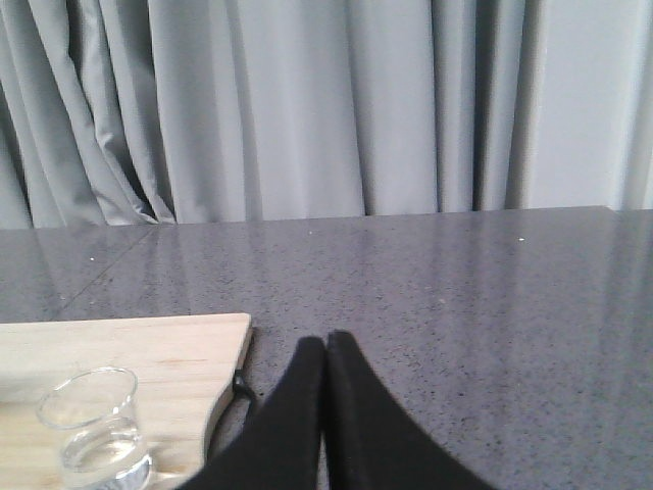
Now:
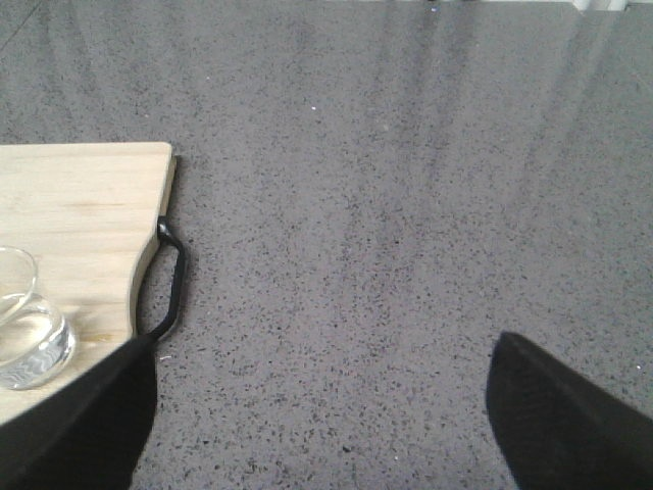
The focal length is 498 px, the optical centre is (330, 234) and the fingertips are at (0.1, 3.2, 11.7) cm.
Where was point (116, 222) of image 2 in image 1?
[198, 373]
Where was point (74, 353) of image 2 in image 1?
[150, 482]
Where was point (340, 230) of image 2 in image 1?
[403, 384]
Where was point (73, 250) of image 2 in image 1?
[159, 397]
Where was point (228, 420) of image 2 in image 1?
out of view
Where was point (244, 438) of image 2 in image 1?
out of view
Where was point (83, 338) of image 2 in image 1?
[159, 469]
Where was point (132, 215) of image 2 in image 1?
[212, 368]
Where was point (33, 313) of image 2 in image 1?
[120, 440]
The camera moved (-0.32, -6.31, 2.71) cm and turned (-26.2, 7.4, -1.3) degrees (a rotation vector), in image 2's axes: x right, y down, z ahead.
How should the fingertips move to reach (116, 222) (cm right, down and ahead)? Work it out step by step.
In image 1: (198, 373)
Lens distortion: small
Without the rotation = (198, 373) rotated by (26.2, -7.4, 1.3) degrees = (128, 138)
Shift in y = 138 − 222 = -84 px
Pixels from centre = 138 − 234 = -96 px
Depth = (focal length × move down − pixels from centre × move ahead) / shift = (498 × (-6.31) − (-96) × 2.71) / (-84) = (-3142.38 − (-260.16)) / (-84) = -2882.22 / (-84) = 34.3 cm
Right of the camera = (x − centre x) × depth / focal length = (116 − 330) × 34.3 / 498 = -14.7 cm
Down from the camera = (y − centre y) × depth / focal length = (222 − 234) × 34.3 / 498 = -0.8 cm
Offset = (right, down, depth) − fingertips = (-14.7, -0.8, 34.3) − (0.1, 3.2, 11.7) = (-14.8, -4.0, 22.6) cm
Between the fingers? no
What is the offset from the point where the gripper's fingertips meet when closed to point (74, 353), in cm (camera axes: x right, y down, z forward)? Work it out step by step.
In image 1: (150, 482)
Lens distortion: small
Without the rotation = (150, 482) rotated by (26.2, -7.4, 1.3) degrees = (94, 238)
Shift in y = 238 − 353 = -115 px
Pixels from centre = 238 − 234 = 4 px
Depth = (focal length × move down − pixels from centre × move ahead) / shift = (498 × (-6.31) − 4 × 2.71) / (-115) = (-3142.38 − 10.84) / (-115) = -3153.22 / (-115) = 27.4 cm
Right of the camera ≈ -13.9 cm
Down from the camera ≈ 6.5 cm
Offset = (right, down, depth) − fingertips = (-13.9, 6.5, 27.4) − (0.1, 3.2, 11.7) = (-14.0, 3.3, 15.7) cm
Between the fingers? no
